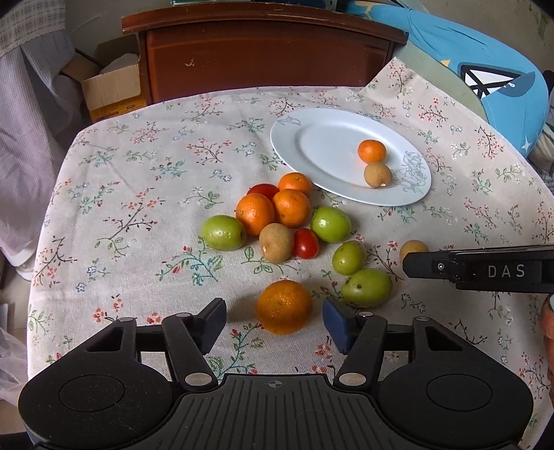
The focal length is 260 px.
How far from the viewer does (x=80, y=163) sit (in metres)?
0.263

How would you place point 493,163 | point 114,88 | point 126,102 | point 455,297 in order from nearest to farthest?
point 455,297 → point 493,163 → point 114,88 → point 126,102

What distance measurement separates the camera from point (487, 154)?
297 millimetres

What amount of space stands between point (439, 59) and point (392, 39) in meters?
0.101

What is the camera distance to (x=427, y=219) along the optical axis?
0.824 ft

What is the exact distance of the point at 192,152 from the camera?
28.9 cm

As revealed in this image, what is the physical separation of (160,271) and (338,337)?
13.8 centimetres

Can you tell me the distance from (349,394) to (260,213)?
159mm

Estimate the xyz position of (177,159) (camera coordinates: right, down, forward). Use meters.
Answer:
(-0.112, -0.075, 0.278)

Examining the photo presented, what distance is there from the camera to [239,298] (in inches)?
6.95

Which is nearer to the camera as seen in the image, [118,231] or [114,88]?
[118,231]

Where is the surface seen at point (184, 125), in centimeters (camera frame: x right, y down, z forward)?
(-12.8, -14.0, 33.1)

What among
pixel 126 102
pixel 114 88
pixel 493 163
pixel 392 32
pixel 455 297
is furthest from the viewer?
pixel 126 102

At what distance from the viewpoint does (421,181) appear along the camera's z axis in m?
0.276

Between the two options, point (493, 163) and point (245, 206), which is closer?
point (245, 206)

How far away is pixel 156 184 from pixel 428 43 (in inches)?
19.70

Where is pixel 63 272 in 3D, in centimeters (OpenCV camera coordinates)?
(-18.2, 3.8, 16.6)

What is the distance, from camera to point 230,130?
322 millimetres

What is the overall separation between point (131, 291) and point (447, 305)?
0.252 metres

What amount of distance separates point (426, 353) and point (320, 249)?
0.148 meters

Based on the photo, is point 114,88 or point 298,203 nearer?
point 298,203

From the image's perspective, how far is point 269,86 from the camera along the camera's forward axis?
0.407 meters

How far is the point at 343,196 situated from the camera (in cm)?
23.8
